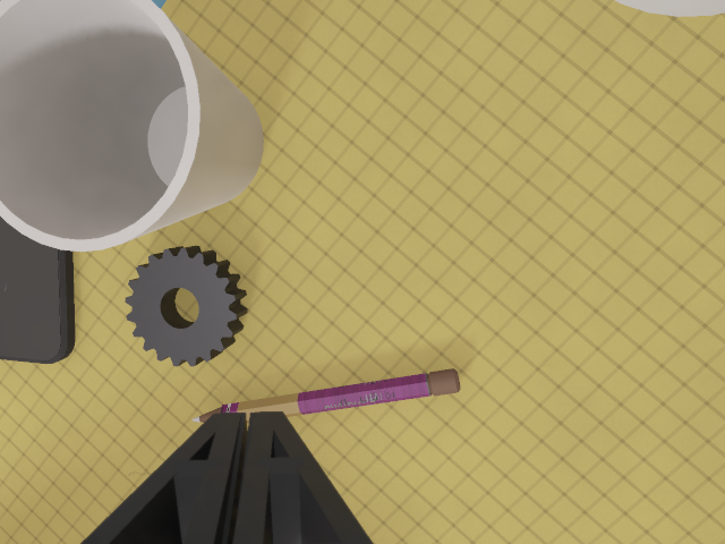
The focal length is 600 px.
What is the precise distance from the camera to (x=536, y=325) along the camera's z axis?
0.208 metres

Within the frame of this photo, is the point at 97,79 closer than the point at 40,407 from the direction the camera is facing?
Yes

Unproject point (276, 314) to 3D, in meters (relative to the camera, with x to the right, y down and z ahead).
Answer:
(-0.032, 0.016, 0.222)

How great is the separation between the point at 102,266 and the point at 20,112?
8.2cm

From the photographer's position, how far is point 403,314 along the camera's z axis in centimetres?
21.5

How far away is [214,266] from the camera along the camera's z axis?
0.210m

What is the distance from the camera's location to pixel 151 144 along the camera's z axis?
21.7 centimetres

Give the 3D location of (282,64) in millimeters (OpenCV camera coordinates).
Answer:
(-28, -74, 210)

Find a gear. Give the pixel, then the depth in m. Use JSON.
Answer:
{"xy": [165, 316], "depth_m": 0.218}

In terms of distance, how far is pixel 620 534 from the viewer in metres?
0.212

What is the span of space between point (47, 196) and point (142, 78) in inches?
2.25

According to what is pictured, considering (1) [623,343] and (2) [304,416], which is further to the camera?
(2) [304,416]

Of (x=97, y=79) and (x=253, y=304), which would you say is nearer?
(x=97, y=79)

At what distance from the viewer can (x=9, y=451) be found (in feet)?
0.813

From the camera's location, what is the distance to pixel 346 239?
214mm

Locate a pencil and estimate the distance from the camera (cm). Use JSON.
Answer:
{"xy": [349, 396], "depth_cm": 21.3}

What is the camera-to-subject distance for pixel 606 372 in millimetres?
207

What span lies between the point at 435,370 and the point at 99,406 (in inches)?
5.41

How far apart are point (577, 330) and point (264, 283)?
0.361 ft

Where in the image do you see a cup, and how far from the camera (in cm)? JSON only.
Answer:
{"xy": [100, 121], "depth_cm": 19.2}
